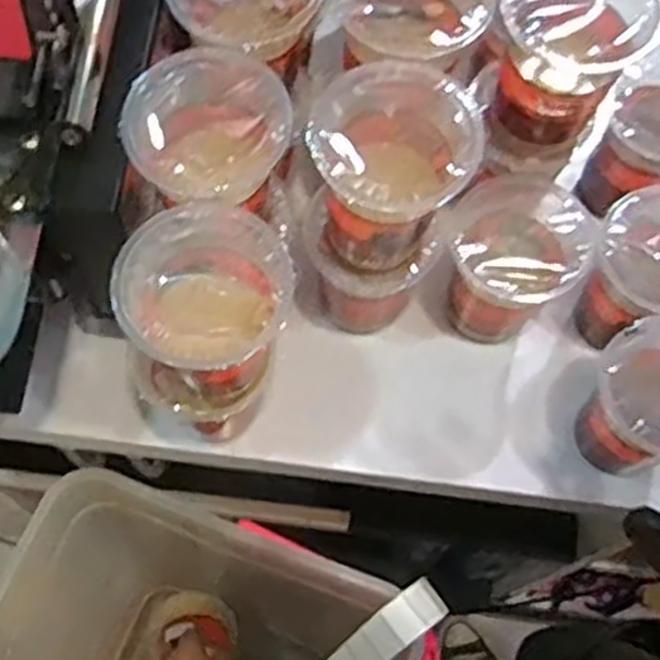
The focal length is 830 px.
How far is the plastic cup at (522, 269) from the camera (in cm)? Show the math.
Opposite edges: (505, 175), (505, 341)
Physical span ~ 11.6 cm
Span in pixels = 341 - 175 = 166 px
Depth = focal length * physical span / span in pixels = 830 * 11.6 / 166 = 58.0 cm
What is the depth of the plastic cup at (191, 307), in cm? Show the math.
Opposite edges: (212, 201), (212, 441)
Physical span ~ 13.7 cm
Span in pixels = 441 - 201 = 240 px
Depth = focal length * physical span / span in pixels = 830 * 13.7 / 240 = 47.4 cm
